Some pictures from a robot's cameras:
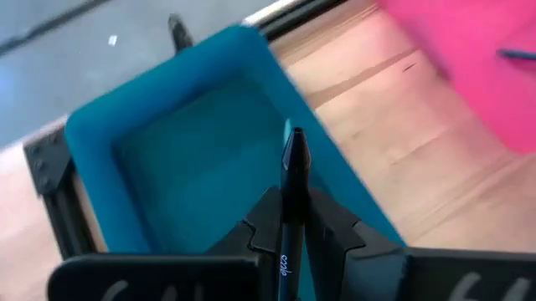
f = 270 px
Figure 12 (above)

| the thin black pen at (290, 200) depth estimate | 93 millimetres |
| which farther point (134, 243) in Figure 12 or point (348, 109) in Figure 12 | point (348, 109) in Figure 12 |
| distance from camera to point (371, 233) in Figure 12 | 69 millimetres |
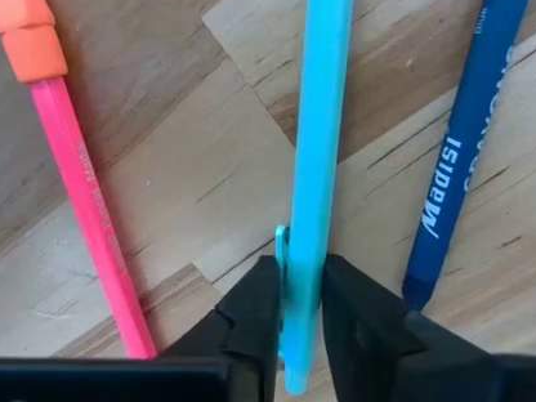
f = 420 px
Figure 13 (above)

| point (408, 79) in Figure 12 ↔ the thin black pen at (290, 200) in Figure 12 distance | 260 millimetres |
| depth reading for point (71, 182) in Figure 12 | 277 millimetres |
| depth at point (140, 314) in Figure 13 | 112 millimetres |
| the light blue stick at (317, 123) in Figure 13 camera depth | 87 millimetres |
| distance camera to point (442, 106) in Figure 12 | 278 millimetres |
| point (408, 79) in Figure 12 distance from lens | 289 millimetres |
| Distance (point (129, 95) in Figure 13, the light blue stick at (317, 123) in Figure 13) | 42 millimetres |
